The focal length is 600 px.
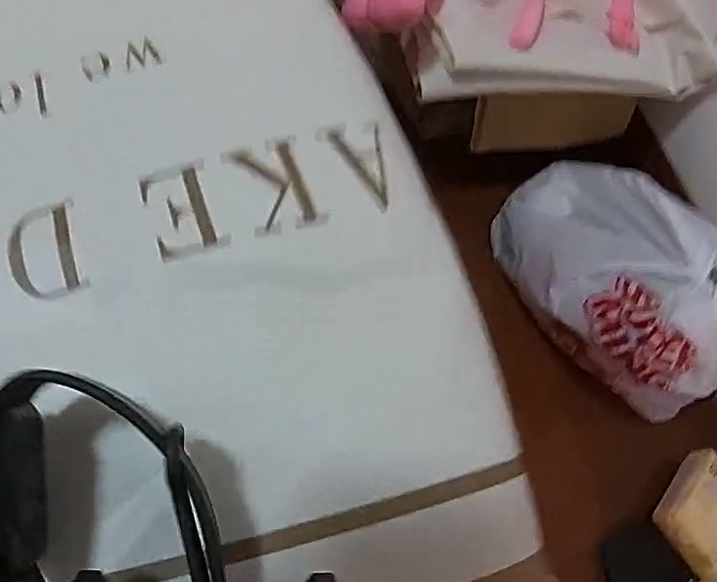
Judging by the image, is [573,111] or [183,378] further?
[573,111]

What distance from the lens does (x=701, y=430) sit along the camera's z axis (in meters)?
0.646

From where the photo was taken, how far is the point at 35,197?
0.149 meters

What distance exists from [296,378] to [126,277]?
5.0cm

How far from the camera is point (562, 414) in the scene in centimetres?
62.2

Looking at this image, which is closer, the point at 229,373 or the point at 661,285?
the point at 229,373

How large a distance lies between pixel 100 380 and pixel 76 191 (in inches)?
2.18

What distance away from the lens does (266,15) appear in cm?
18.6

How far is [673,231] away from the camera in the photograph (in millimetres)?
529

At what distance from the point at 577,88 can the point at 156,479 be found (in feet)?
1.835

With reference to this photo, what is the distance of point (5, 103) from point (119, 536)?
137mm

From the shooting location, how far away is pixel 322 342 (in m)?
0.146

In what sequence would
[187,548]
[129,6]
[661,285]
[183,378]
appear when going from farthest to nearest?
[661,285] > [129,6] > [183,378] > [187,548]

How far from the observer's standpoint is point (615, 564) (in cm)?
55.9

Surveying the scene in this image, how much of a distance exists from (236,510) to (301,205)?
0.260 ft

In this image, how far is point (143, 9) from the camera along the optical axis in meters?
0.182

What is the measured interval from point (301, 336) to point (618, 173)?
0.544m

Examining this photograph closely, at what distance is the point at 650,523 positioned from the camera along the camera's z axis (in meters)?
0.574

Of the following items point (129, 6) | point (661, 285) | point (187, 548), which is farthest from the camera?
point (661, 285)

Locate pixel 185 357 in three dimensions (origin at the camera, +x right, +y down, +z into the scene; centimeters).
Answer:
(-4.1, 1.5, 13.9)

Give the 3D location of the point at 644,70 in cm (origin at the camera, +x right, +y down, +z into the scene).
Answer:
(31.3, -24.6, 56.7)

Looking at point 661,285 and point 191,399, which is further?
point 661,285

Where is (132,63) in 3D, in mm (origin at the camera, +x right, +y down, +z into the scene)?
(-65, -75, 171)
